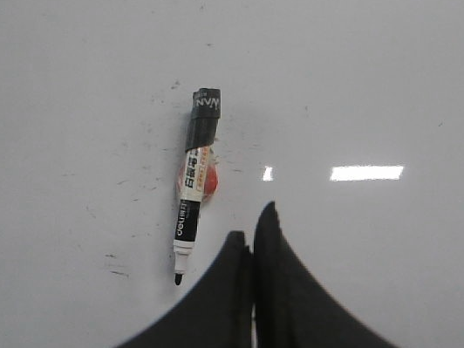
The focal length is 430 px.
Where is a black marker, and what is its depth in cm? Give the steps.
Location: (205, 114)
Opposite edges: (181, 280), (208, 89)
Apparent size = √((208 − 181)² + (280 − 89)²) = 193 px
Physical size ≈ 14.1 cm
Distance = focal length × physical size / apparent size = 430 × 14.1 / 193 = 31.4 cm
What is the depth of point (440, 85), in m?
0.348
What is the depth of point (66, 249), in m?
0.315
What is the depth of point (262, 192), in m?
0.331
